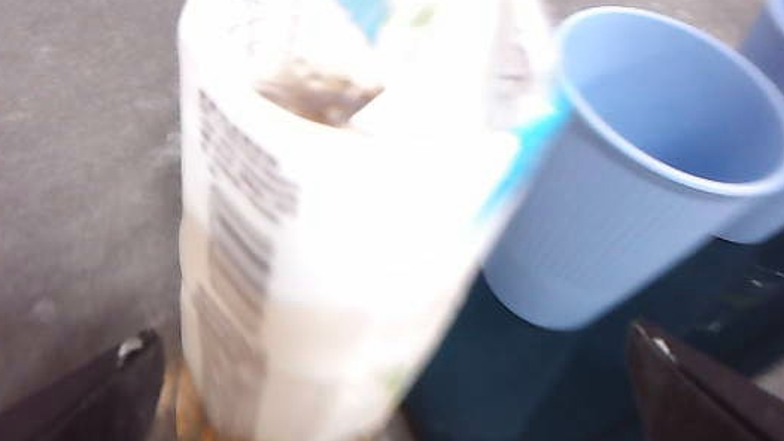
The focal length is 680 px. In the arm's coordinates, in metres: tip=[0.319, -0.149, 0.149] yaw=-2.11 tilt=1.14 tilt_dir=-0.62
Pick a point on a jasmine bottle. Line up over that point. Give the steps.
Jasmine bottle: pixel (343, 197)
Going straight down, the gripper lands at: (402, 345)
Error right in the image ≈ -0.015 m
Error up in the image ≈ 0.000 m
Image right, in the arm's axes = (cos(yaw), sin(yaw)) = (cos(-2.11), sin(-2.11)) = (-0.513, -0.858)
Image up, in the arm's axes = (-sin(yaw), cos(yaw)) = (0.858, -0.513)
Move = error right × image right + error up × image up = -0.015 × (-0.513, -0.858) + 0.000 × (0.858, -0.513) = (0.008, 0.013) m
Goal = tip + move = (0.319, -0.149) + (0.008, 0.013) = (0.327, -0.136) m
Distance to move = √(0.008² + 0.013²) = 0.015 m
Lined up already (within 0.02 m)? 0.015 < 0.02, so yes
